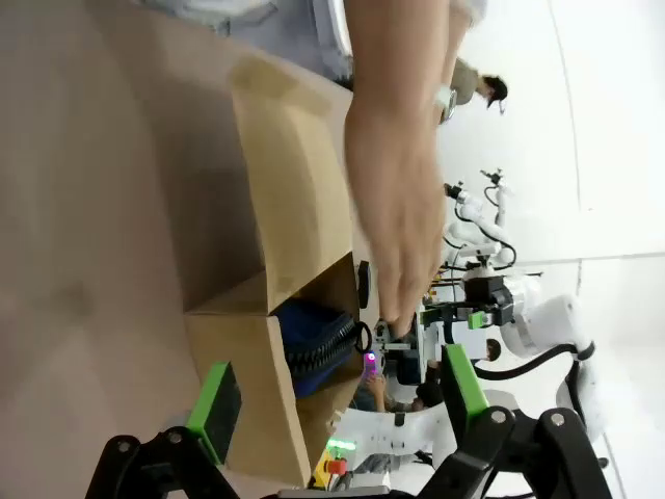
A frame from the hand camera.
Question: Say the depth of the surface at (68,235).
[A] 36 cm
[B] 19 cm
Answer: [B]

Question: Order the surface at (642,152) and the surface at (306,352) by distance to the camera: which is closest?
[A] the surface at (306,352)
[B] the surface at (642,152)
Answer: [A]

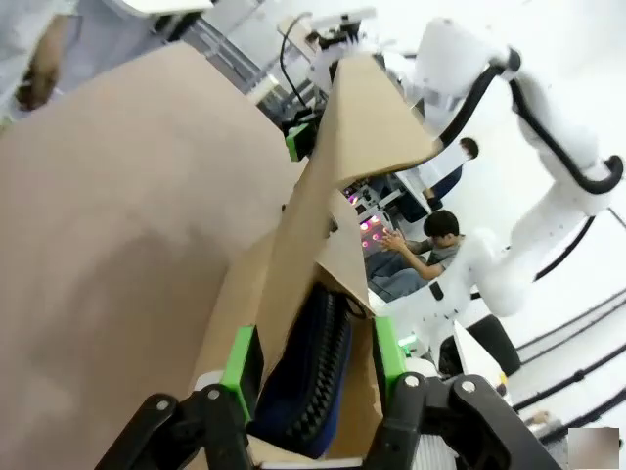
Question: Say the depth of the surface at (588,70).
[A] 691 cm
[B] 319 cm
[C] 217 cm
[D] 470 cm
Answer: [B]

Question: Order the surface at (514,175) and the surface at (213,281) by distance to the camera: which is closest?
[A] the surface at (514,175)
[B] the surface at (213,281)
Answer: [B]

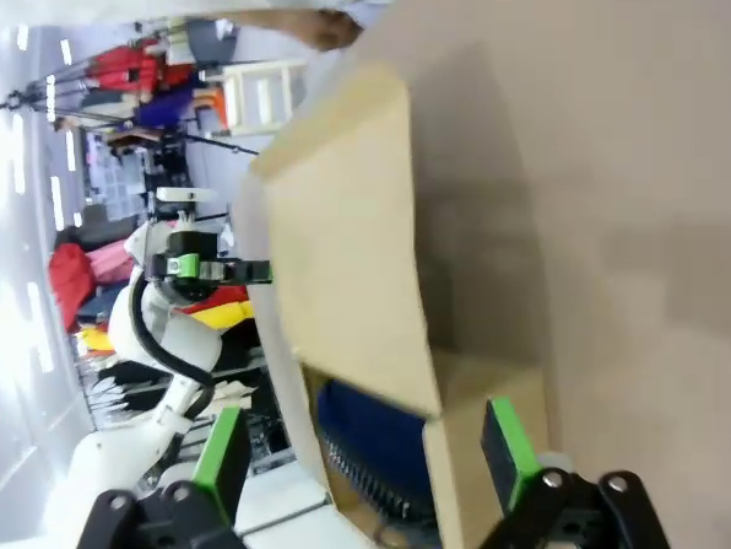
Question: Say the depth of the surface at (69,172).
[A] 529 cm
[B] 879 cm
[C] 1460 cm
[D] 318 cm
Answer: [A]

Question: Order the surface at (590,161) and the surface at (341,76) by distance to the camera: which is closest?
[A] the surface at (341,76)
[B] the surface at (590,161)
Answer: [B]

